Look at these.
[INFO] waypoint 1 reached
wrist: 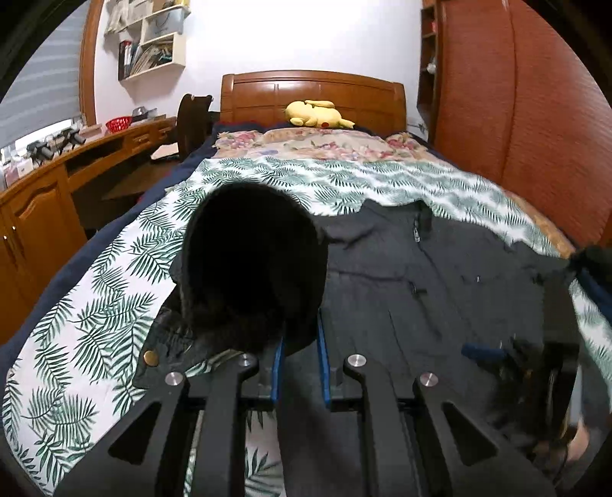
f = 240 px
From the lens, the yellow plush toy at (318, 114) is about 1374 millimetres away.
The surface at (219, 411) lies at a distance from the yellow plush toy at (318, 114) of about 1654 millimetres.
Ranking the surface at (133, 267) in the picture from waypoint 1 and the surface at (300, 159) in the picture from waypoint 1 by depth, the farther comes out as the surface at (300, 159) in the picture from waypoint 1.
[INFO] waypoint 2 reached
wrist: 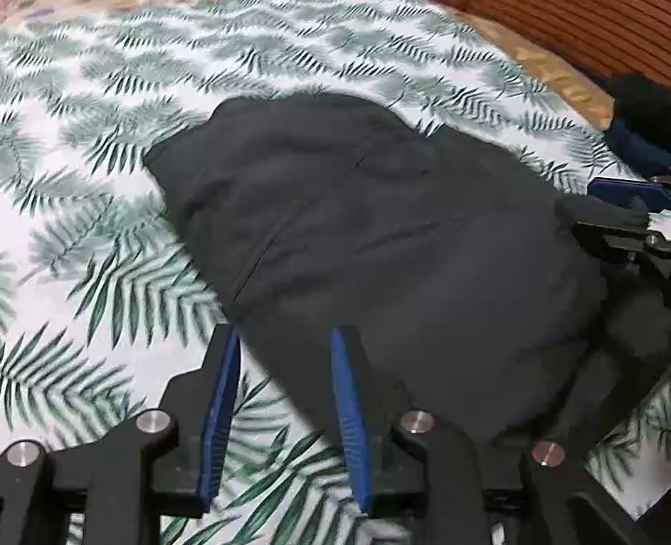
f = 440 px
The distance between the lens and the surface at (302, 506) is 192 millimetres.
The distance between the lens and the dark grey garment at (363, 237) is 254 millimetres.
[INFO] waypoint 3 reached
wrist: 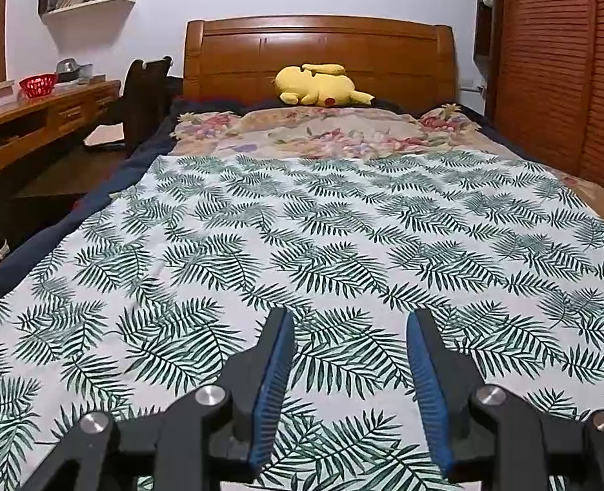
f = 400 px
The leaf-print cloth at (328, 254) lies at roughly 700 millimetres from the camera.
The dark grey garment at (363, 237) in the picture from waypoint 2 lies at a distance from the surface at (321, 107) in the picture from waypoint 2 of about 121 millimetres.
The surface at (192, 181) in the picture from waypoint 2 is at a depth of 289 millimetres.
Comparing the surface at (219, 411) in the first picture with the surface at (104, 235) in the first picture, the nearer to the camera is the surface at (219, 411) in the first picture.
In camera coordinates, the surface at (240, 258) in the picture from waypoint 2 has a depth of 266 millimetres.
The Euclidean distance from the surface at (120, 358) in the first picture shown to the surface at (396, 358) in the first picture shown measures 320 millimetres.
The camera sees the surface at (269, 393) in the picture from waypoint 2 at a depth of 237 millimetres.
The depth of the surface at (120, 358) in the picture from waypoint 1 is 197 millimetres.
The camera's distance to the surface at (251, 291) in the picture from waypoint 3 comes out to 596 millimetres.
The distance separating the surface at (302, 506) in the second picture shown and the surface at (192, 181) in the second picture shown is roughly 220 millimetres.
